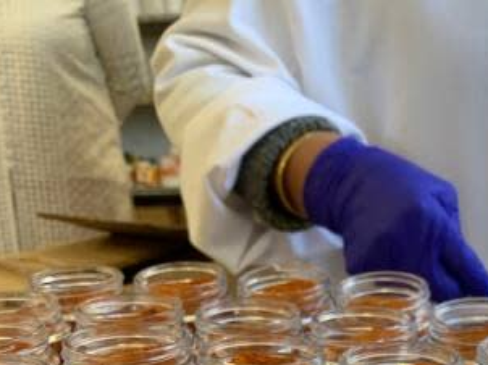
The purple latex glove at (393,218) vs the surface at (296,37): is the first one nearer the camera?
Yes
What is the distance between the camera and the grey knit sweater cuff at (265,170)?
34 inches
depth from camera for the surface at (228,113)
33 inches
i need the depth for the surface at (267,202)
35 inches
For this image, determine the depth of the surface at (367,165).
32 inches
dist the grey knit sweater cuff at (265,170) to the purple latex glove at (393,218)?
5 inches
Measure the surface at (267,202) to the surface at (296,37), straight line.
5 inches
